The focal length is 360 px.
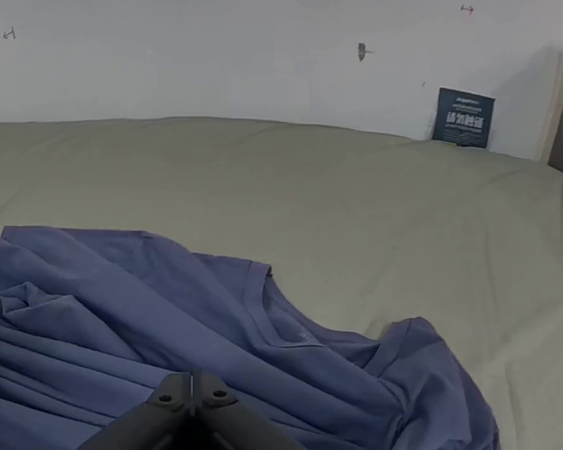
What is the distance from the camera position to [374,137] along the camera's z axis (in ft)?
2.60

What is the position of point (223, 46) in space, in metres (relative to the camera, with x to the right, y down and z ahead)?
(-0.122, -0.434, 0.794)

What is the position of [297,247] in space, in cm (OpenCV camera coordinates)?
(1.9, 2.6, 42.7)

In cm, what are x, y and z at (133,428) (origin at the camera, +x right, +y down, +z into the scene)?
(-3.3, 4.9, 7.1)

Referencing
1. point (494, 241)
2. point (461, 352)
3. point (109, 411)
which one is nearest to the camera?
point (109, 411)

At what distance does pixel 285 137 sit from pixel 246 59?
0.818 feet

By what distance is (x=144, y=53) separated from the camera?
791 millimetres

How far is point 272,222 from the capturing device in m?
0.47

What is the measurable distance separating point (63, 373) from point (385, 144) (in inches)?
28.82

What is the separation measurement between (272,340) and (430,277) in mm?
218

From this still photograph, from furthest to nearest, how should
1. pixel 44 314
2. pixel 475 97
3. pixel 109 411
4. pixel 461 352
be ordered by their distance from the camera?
pixel 475 97, pixel 461 352, pixel 44 314, pixel 109 411

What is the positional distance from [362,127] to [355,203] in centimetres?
44.7

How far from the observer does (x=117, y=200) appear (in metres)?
0.48

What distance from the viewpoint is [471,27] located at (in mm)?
753

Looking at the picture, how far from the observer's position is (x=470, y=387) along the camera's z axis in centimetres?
26.2

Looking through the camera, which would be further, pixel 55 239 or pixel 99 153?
pixel 99 153

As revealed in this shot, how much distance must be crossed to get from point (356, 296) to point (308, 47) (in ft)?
2.16

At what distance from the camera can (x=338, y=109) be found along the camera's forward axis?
34.74 inches

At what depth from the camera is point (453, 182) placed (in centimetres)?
62.6

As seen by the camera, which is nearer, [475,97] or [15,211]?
[15,211]

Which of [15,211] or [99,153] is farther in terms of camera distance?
[99,153]

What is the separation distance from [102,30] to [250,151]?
539 mm

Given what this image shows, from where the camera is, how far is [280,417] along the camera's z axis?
0.738ft
